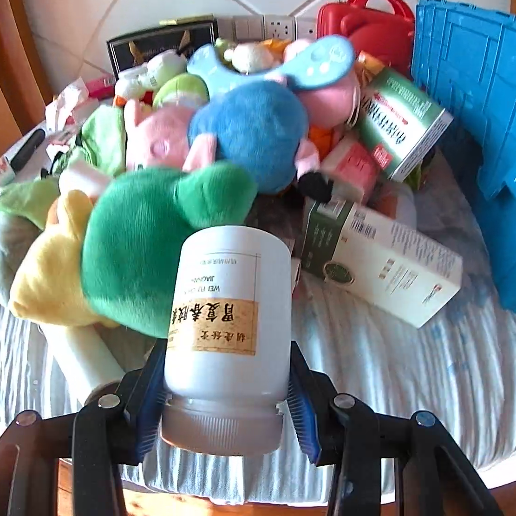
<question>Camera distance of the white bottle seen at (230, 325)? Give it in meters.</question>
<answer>0.090 m</answer>
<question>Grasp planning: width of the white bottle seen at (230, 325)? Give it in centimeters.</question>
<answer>4.2 cm</answer>
